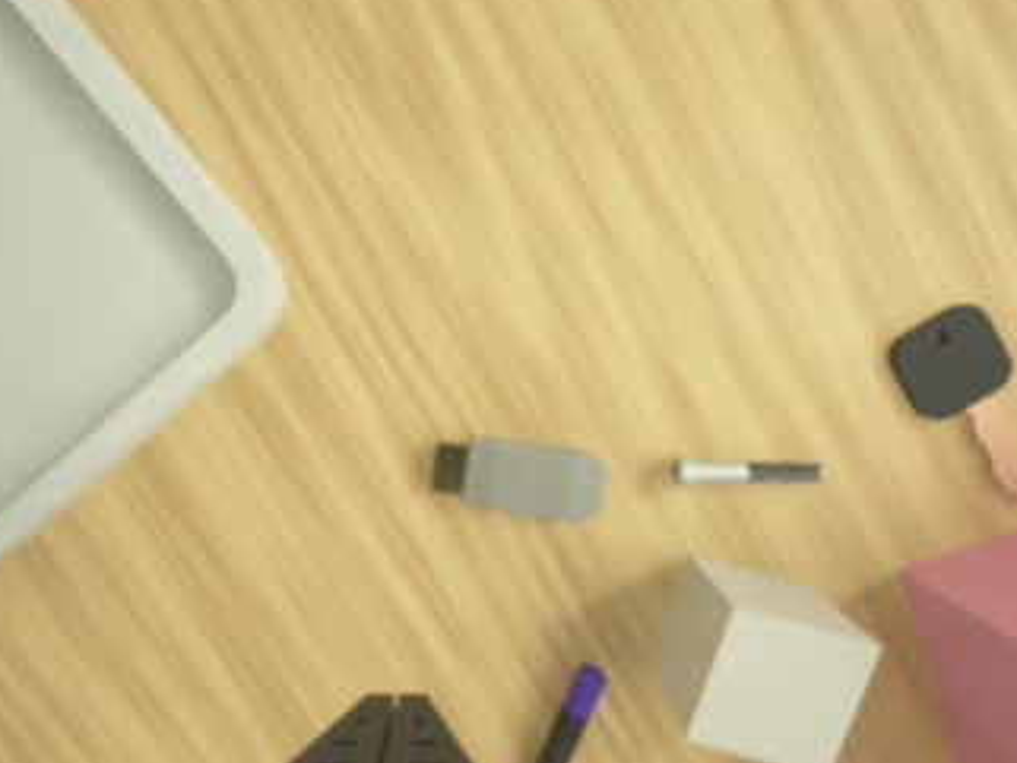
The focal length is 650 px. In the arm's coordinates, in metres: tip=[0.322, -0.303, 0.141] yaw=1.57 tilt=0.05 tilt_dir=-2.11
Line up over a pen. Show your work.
Pen: at (559, 748)
Where the gripper would land: (435, 537)
Gap right in the picture ~ 0.036 m
Gap up in the picture ~ -0.059 m
Picture right, in the arm's axes = (cos(yaw), sin(yaw)) = (cos(1.57), sin(1.57)) = (0.001, 1.000)
Picture up, in the arm's axes = (-sin(yaw), cos(yaw)) = (-1.000, 0.001)
Move = gap right * picture right + gap up * picture up = 0.036 * (0.001, 1.000) + (-0.059) * (-1.000, 0.001) = (0.059, 0.036) m
Goal = tip + move = (0.322, -0.303) + (0.059, 0.036) = (0.381, -0.267) m
Length of the move = sqrt(0.059**2 + 0.036**2) = 0.069 m
Lined up already (within 0.02 m)? 0.069 >= 0.02, so no
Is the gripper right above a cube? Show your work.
Cube: at (761, 666)
Where the gripper would land: (435, 537)
Gap right in the picture ~ 0.079 m
Gap up in the picture ~ -0.017 m
Picture right, in the arm's axes = (cos(yaw), sin(yaw)) = (cos(1.57), sin(1.57)) = (0.001, 1.000)
Picture up, in the arm's axes = (-sin(yaw), cos(yaw)) = (-1.000, 0.001)
Move = gap right * picture right + gap up * picture up = 0.079 * (0.001, 1.000) + (-0.017) * (-1.000, 0.001) = (0.017, 0.079) m
Goal = tip + move = (0.322, -0.303) + (0.017, 0.079) = (0.339, -0.224) m
Length of the move = sqrt(0.017**2 + 0.079**2) = 0.081 m
Lined up (within 0.02 m)? 0.081 >= 0.02, so no
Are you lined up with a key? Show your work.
Key: at (964, 384)
Where the gripper would land: (435, 537)
Gap right in the picture ~ 0.139 m
Gap up in the picture ~ 0.046 m
Picture right, in the arm's axes = (cos(yaw), sin(yaw)) = (cos(1.57), sin(1.57)) = (0.001, 1.000)
Picture up, in the arm's axes = (-sin(yaw), cos(yaw)) = (-1.000, 0.001)
Move = gap right * picture right + gap up * picture up = 0.139 * (0.001, 1.000) + 0.046 * (-1.000, 0.001) = (-0.046, 0.139) m
Goal = tip + move = (0.322, -0.303) + (-0.046, 0.139) = (0.276, -0.164) m
Length of the move = sqrt((-0.046)**2 + 0.139**2) = 0.146 m
Lined up (within 0.02 m)? 0.146 >= 0.02, so no
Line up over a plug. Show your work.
Plug: at (521, 476)
Where the gripper would land: (435, 537)
Gap right in the picture ~ 0.023 m
Gap up in the picture ~ 0.020 m
Picture right, in the arm's axes = (cos(yaw), sin(yaw)) = (cos(1.57), sin(1.57)) = (0.001, 1.000)
Picture up, in the arm's axes = (-sin(yaw), cos(yaw)) = (-1.000, 0.001)
Move = gap right * picture right + gap up * picture up = 0.023 * (0.001, 1.000) + 0.020 * (-1.000, 0.001) = (-0.020, 0.023) m
Goal = tip + move = (0.322, -0.303) + (-0.020, 0.023) = (0.302, -0.280) m
Length of the move = sqrt((-0.020)**2 + 0.023**2) = 0.030 m
Lined up already (within 0.02 m)? 0.030 >= 0.02, so no
